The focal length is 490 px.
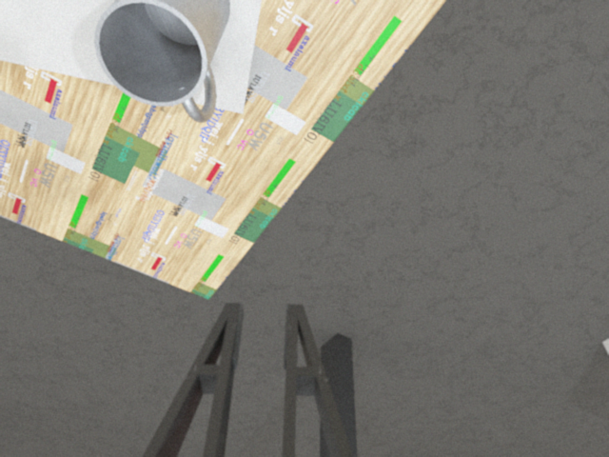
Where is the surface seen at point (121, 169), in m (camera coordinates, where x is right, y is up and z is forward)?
(-0.196, 0.062, 0.519)

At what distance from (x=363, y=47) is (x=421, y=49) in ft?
2.445

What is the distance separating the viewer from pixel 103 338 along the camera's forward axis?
189.1cm

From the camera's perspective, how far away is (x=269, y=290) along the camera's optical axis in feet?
5.477

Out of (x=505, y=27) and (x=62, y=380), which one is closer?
(x=505, y=27)

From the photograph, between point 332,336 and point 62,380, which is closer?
point 332,336

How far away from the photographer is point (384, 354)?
74.99 inches

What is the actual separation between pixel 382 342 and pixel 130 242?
1.419 m

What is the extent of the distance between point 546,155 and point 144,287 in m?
1.314

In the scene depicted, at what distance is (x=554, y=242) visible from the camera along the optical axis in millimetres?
1476

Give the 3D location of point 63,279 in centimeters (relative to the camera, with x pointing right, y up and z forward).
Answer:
(-82.5, -17.4, 166.3)

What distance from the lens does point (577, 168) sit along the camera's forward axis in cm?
129.4

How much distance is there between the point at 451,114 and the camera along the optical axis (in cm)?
120.0

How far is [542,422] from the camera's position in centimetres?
222.8

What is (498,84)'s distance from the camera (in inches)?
45.02

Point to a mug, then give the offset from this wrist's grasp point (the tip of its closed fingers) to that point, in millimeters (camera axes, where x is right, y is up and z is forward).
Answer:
[163, 50], offset (-105, 168, 263)

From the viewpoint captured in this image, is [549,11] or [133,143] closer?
[133,143]

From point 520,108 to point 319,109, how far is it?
2.956 ft
